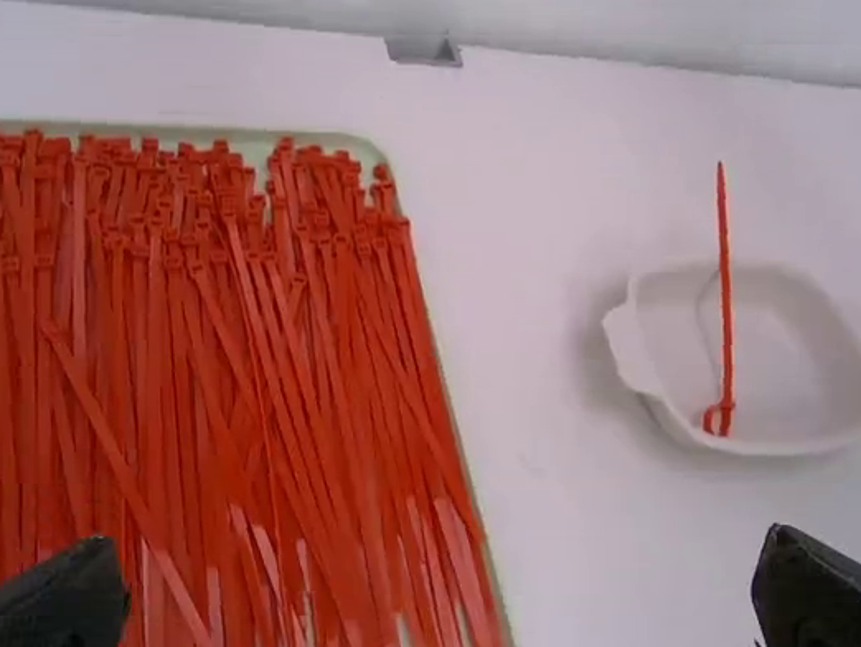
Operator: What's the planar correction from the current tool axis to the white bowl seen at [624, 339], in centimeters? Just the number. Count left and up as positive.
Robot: -11.4, -10.5
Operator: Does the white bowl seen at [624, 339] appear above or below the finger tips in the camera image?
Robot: above
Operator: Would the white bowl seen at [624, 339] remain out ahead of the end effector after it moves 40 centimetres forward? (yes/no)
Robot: no
